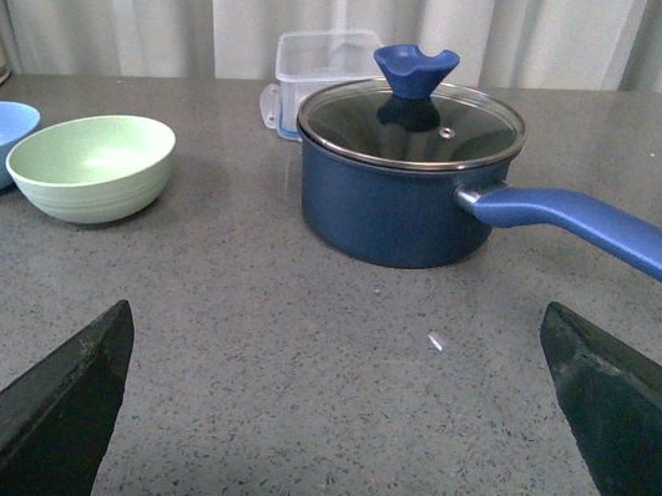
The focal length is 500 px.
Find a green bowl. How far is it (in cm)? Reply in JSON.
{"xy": [89, 171], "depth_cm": 47.3}
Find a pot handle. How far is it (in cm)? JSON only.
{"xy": [631, 239], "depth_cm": 23.8}
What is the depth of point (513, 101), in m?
0.680
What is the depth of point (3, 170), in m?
0.435
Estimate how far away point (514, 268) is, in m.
0.369
